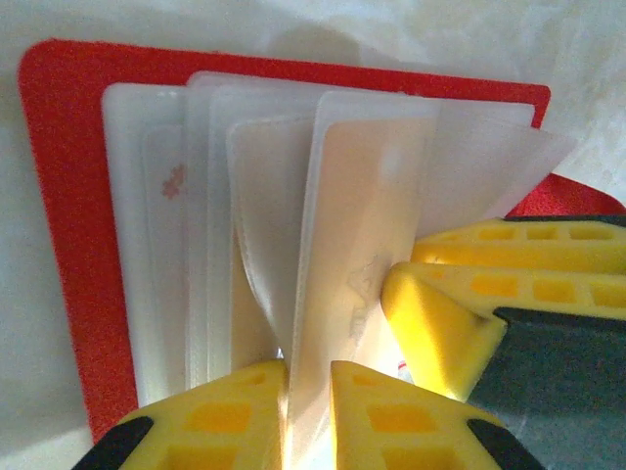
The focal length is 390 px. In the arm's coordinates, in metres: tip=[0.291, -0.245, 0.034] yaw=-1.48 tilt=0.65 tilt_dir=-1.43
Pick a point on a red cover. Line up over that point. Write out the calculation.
Red cover: at (66, 75)
Going straight down, the gripper lands at: (299, 368)
Error right in the image ~ -0.035 m
Error up in the image ~ 0.068 m
Image right, in the arm's axes = (cos(yaw), sin(yaw)) = (cos(-1.48), sin(-1.48)) = (0.091, -0.996)
Image up, in the arm's axes = (-sin(yaw), cos(yaw)) = (0.996, 0.091)
Move = error right * image right + error up * image up = -0.035 * (0.091, -0.996) + 0.068 * (0.996, 0.091) = (0.065, 0.041) m
New position = tip + move = (0.291, -0.245) + (0.065, 0.041) = (0.356, -0.204) m
Distance to move = sqrt(0.065**2 + 0.041**2) = 0.077 m
Lined up before the move (within 0.02 m)? 0.077 >= 0.02, so no
